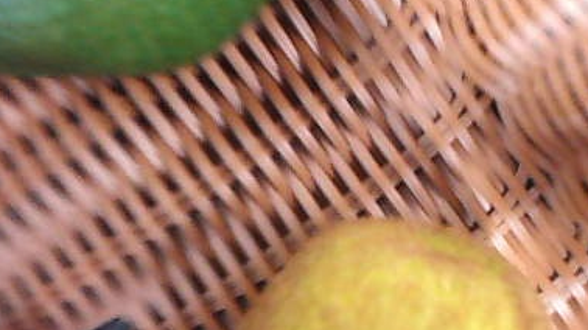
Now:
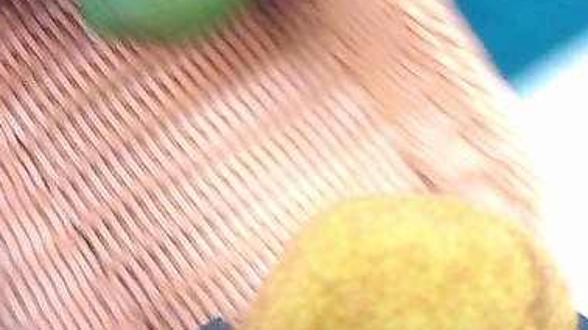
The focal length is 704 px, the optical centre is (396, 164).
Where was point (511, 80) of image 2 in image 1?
out of view
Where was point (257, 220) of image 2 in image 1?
out of view
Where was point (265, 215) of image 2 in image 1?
out of view
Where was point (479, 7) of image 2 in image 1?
out of view
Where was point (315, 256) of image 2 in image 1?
moved
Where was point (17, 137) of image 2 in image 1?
out of view
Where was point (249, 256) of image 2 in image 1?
out of view
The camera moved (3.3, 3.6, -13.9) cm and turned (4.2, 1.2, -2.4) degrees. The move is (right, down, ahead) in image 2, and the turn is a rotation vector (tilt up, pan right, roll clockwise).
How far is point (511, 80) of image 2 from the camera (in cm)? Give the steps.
Match in image 1: out of view, so can't triangulate
Depth by eye ≈ 30.8 cm
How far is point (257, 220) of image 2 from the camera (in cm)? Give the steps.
Match in image 1: out of view, so can't triangulate
Depth by eye ≈ 29.1 cm
